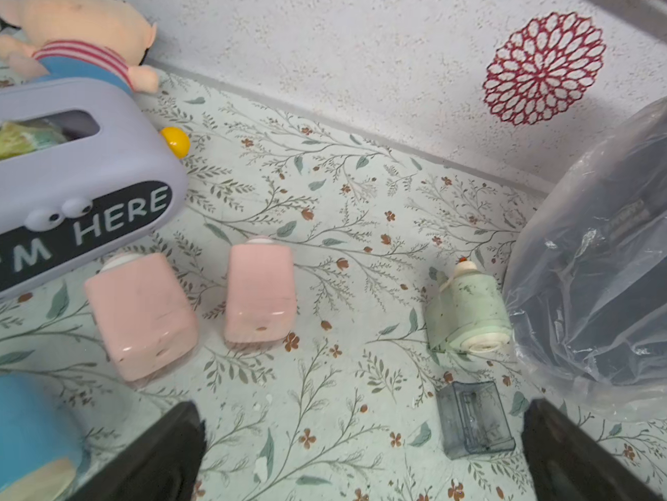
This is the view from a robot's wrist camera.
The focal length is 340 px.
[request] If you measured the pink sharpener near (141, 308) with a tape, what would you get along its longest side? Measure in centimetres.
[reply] around 8.1 cm
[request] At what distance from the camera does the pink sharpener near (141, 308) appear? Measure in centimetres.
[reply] around 23.0 cm
